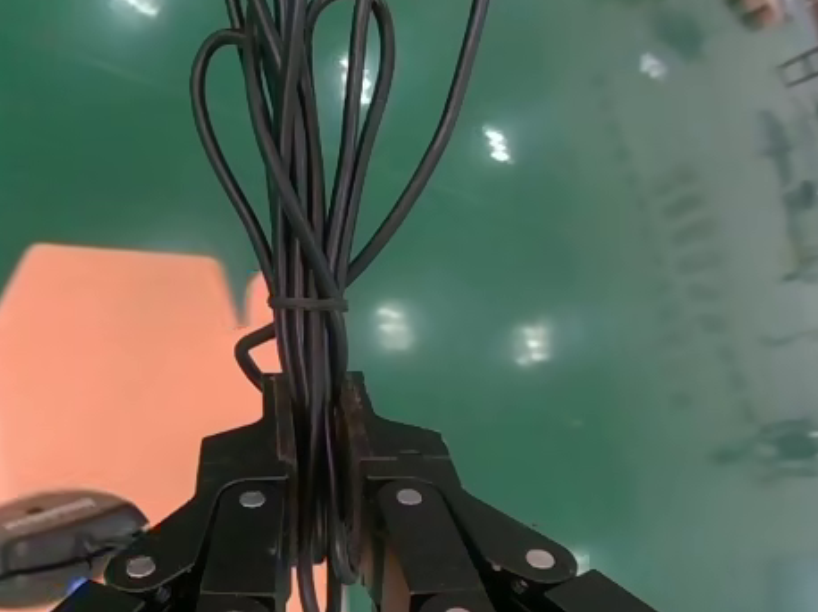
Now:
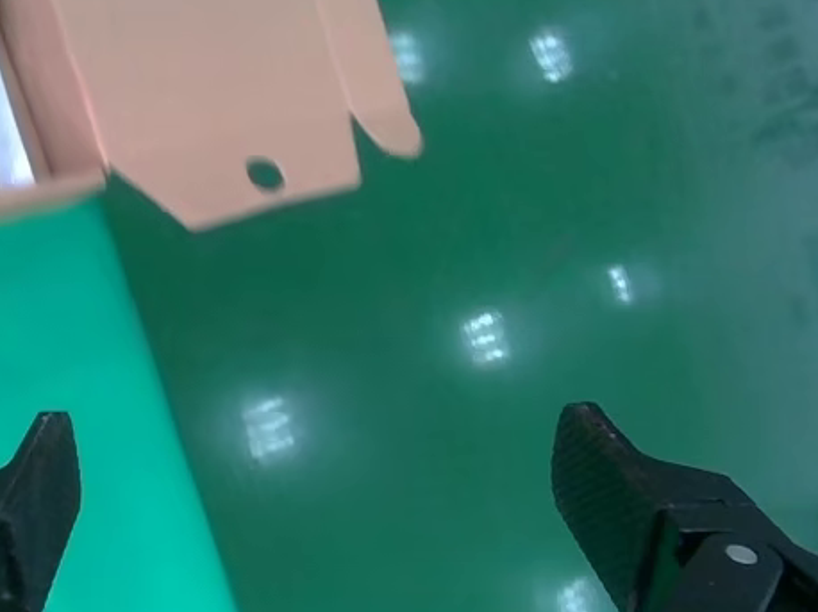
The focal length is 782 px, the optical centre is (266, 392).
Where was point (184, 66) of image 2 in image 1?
out of view
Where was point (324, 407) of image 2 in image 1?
out of view
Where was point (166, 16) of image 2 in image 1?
hidden
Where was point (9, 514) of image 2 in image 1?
on the gripper
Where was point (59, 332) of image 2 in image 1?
out of view
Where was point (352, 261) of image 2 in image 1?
out of view
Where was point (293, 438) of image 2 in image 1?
out of view
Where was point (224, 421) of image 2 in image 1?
out of view
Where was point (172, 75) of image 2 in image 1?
out of view
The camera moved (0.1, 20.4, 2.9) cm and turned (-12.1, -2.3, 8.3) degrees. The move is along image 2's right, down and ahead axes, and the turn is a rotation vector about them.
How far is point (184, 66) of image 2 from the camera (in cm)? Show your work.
Same point in image 1: out of view, so can't triangulate
Depth ≈ 43.2 cm
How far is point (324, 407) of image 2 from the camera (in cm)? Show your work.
Same point in image 1: out of view, so can't triangulate
Depth ≈ 53.3 cm
